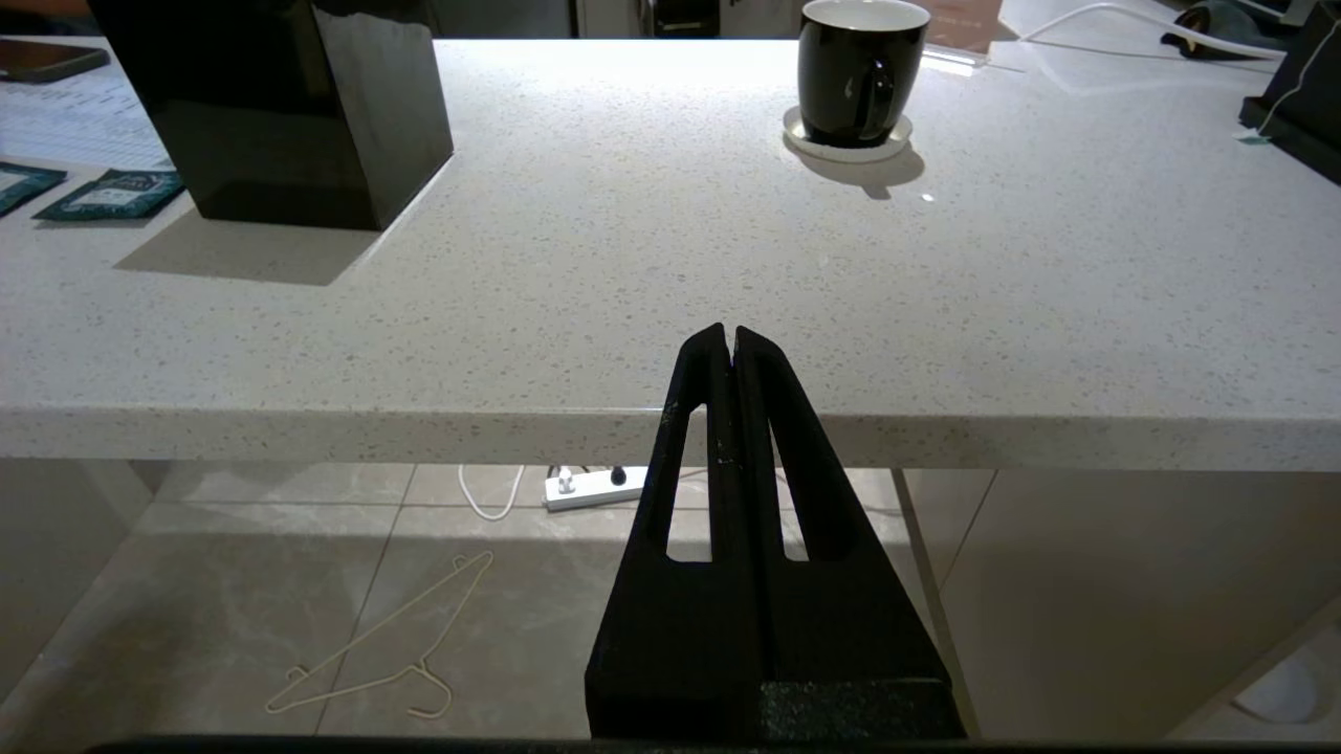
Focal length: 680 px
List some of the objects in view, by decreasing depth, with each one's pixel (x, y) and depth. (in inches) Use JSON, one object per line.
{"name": "white power strip", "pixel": [589, 489], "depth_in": 53.0}
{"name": "black smartphone", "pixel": [56, 70], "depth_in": 27.2}
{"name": "white paper sheet", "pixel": [93, 117], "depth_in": 24.0}
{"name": "white coaster", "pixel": [794, 132], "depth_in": 22.0}
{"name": "black device", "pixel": [1299, 110], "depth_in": 20.9}
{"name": "green tea bag packet", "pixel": [118, 194], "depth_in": 19.1}
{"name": "black mug", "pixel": [859, 60], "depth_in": 18.8}
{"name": "black box", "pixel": [332, 113], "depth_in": 15.8}

